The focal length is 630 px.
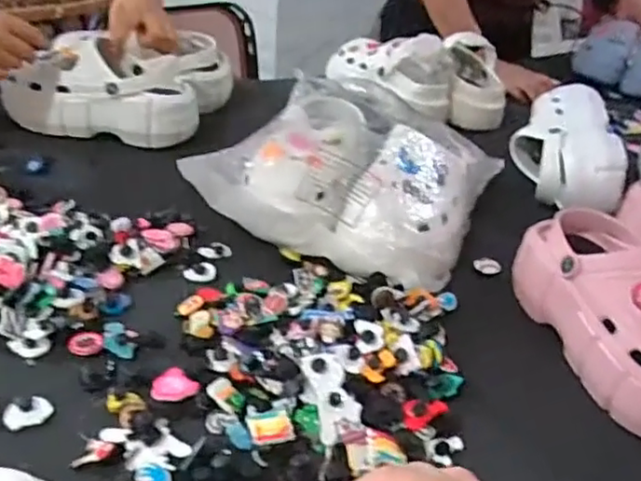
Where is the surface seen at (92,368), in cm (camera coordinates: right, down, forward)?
(-17.1, 9.7, 48.2)

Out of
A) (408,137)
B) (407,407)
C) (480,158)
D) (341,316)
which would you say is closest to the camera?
(407,407)

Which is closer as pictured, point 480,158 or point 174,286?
point 174,286

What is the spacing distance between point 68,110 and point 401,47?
50.6 cm

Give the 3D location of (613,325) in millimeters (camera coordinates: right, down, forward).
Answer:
(232, 68, 491)

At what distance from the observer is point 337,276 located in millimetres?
600

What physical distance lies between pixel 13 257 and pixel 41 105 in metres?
0.33

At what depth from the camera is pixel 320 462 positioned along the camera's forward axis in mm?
416

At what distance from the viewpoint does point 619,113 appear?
1233 mm

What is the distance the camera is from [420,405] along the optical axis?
462 mm

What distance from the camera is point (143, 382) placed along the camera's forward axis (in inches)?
18.60

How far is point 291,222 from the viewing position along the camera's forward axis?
622 mm

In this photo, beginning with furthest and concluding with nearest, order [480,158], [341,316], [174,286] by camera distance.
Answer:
[480,158]
[174,286]
[341,316]

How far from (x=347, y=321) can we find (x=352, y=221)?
4.38 inches

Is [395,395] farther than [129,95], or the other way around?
[129,95]

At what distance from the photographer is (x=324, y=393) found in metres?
0.45

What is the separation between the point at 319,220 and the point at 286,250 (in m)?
0.05

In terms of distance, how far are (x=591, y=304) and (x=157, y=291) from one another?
0.38m

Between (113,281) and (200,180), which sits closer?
(113,281)

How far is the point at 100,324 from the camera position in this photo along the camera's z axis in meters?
0.52

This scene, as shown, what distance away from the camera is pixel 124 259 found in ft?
1.94

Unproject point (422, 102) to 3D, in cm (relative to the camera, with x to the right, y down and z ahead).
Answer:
(15.8, -21.5, 97.2)

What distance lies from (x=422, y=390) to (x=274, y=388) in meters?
0.12
